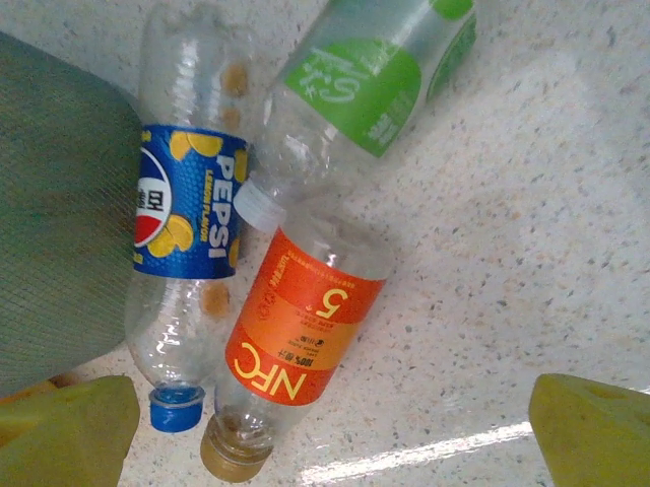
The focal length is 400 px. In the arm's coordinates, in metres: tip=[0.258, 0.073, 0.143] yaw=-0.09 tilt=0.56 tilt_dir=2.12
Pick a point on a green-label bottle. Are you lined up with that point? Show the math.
Green-label bottle: at (355, 81)
Where the gripper would land: (417, 306)
Gap right in the picture: about -0.015 m
Gap up in the picture: about 0.102 m
Picture right, in the arm's axes = (cos(yaw), sin(yaw)) = (cos(-0.09), sin(-0.09)) = (0.996, -0.090)
Picture up, in the arm's axes = (-sin(yaw), cos(yaw)) = (0.090, 0.996)
Move = gap right * picture right + gap up * picture up = -0.015 * (0.996, -0.090) + 0.102 * (0.090, 0.996) = (-0.006, 0.103) m
Goal = tip + move = (0.258, 0.073) + (-0.006, 0.103) = (0.252, 0.176) m
Distance to move = sqrt((-0.006)^2 + 0.103^2) = 0.103 m
Lined up (within 0.02 m)? 0.103 >= 0.02, so no
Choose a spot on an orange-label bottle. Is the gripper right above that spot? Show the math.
Orange-label bottle: at (305, 325)
Where the gripper would land: (417, 306)
Gap right in the picture: about -0.040 m
Gap up in the picture: about -0.001 m
Picture right, in the arm's axes = (cos(yaw), sin(yaw)) = (cos(-0.09), sin(-0.09)) = (0.996, -0.090)
Picture up, in the arm's axes = (-sin(yaw), cos(yaw)) = (0.090, 0.996)
Move = gap right * picture right + gap up * picture up = -0.040 * (0.996, -0.090) + (-0.001) * (0.090, 0.996) = (-0.040, 0.003) m
Goal = tip + move = (0.258, 0.073) + (-0.040, 0.003) = (0.218, 0.076) m
Distance to move = sqrt((-0.040)^2 + 0.003^2) = 0.040 m
Lined up (within 0.02 m)? 0.040 >= 0.02, so no
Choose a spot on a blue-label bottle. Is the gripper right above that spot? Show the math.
Blue-label bottle: at (188, 208)
Where the gripper would land: (417, 306)
Gap right in the picture: about -0.105 m
Gap up in the picture: about 0.054 m
Picture right, in the arm's axes = (cos(yaw), sin(yaw)) = (cos(-0.09), sin(-0.09)) = (0.996, -0.090)
Picture up, in the arm's axes = (-sin(yaw), cos(yaw)) = (0.090, 0.996)
Move = gap right * picture right + gap up * picture up = -0.105 * (0.996, -0.090) + 0.054 * (0.090, 0.996) = (-0.100, 0.063) m
Goal = tip + move = (0.258, 0.073) + (-0.100, 0.063) = (0.158, 0.136) m
Distance to move = sqrt((-0.100)^2 + 0.063^2) = 0.118 m
Lined up (within 0.02 m)? 0.118 >= 0.02, so no
